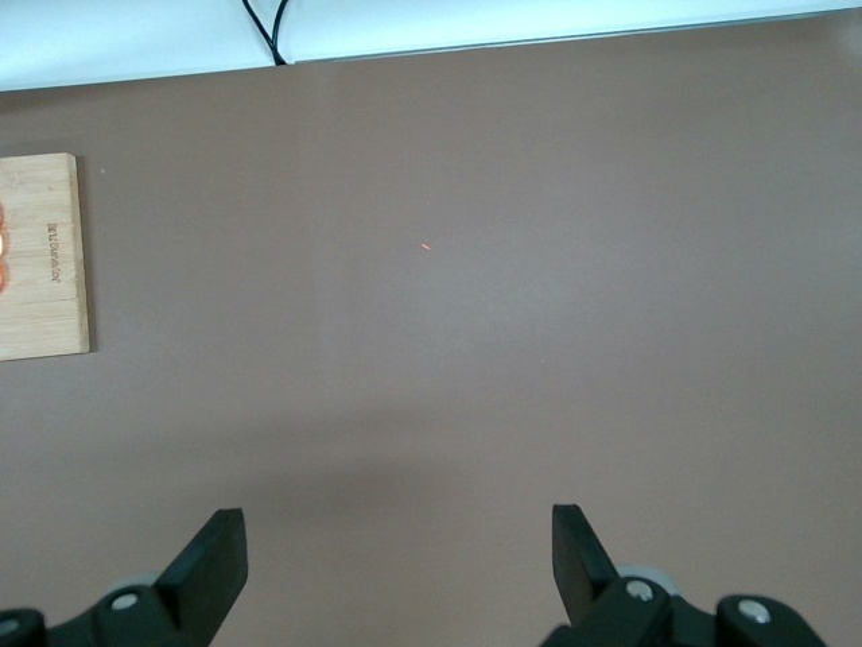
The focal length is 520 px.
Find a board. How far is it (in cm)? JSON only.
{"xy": [43, 290], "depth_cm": 60.8}
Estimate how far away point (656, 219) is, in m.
0.627
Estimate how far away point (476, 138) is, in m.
0.630
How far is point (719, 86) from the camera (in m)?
0.633
